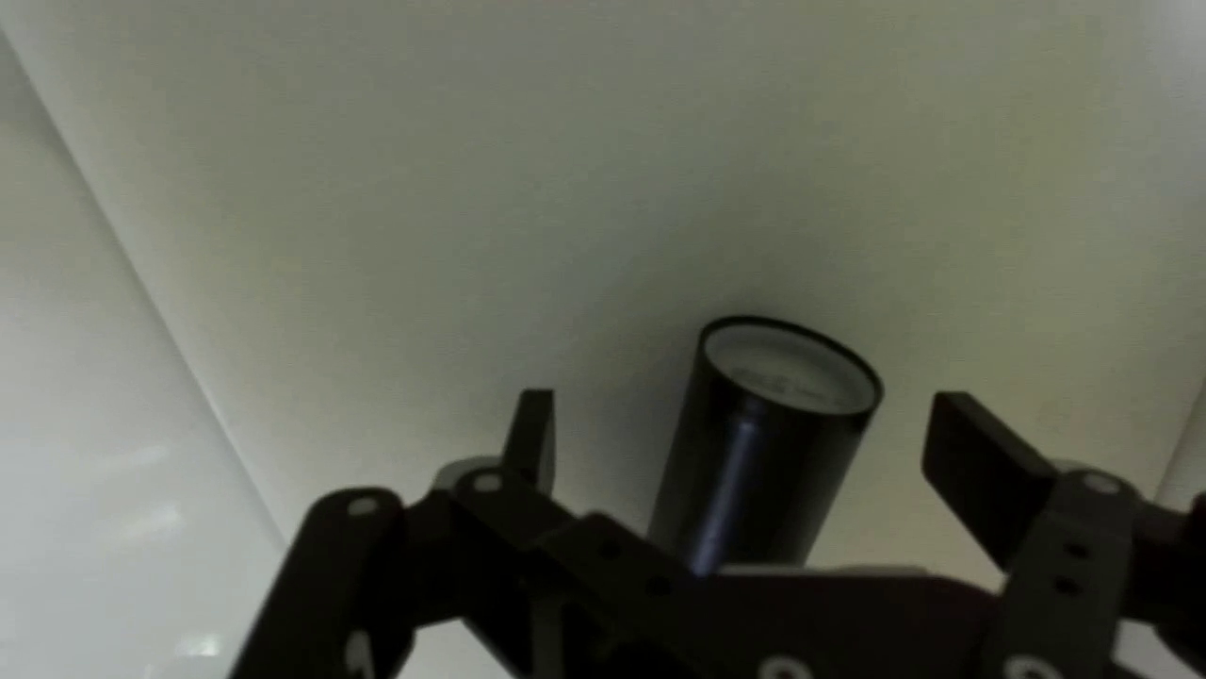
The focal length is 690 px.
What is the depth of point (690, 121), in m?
0.141
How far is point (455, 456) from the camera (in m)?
0.166
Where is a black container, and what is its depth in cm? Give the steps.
Position in the image: (755, 472)
Edges: (676, 429), (845, 475)
Size in pixels = √((845 − 676)² + (475 − 429)²) = 175 px
Physical size ≈ 3.9 cm
Depth = focal length × physical size / size in pixels = 690 × 3.9 / 175 = 15.4 cm
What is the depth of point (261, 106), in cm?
11.8
